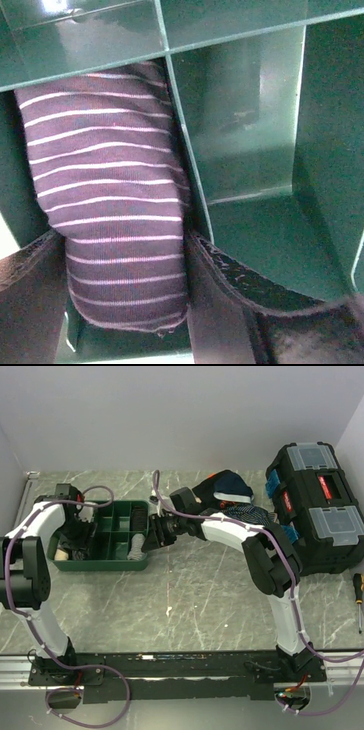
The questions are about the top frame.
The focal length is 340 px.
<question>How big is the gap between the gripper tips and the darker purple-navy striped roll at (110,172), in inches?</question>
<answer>1.5 inches, roughly.</answer>
